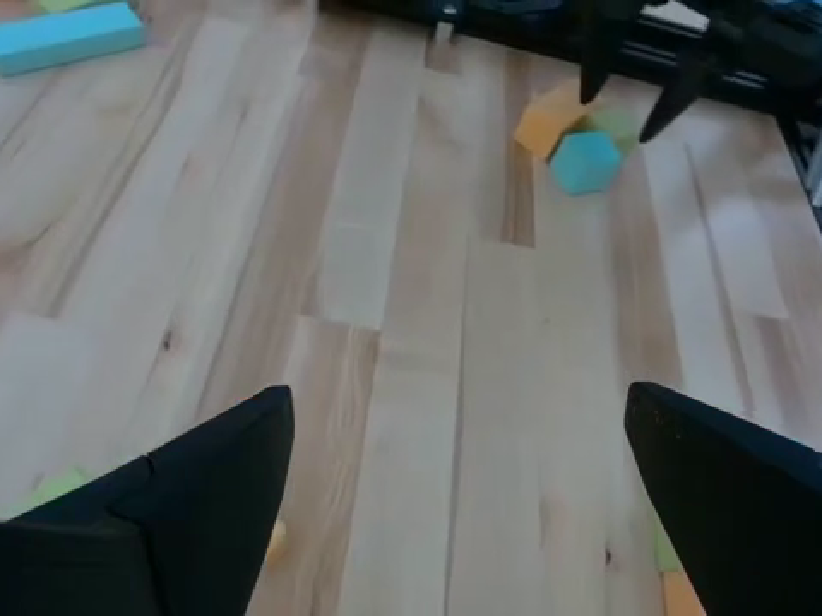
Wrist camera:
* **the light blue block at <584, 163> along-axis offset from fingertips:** 11.0 inches
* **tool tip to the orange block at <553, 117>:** 12.6 inches
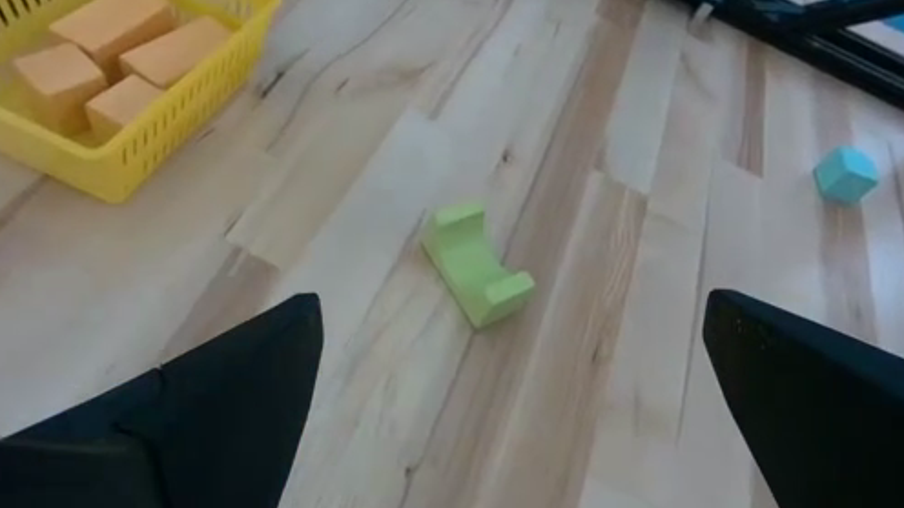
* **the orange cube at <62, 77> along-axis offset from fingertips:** 8.0 inches
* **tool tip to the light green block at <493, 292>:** 7.4 inches
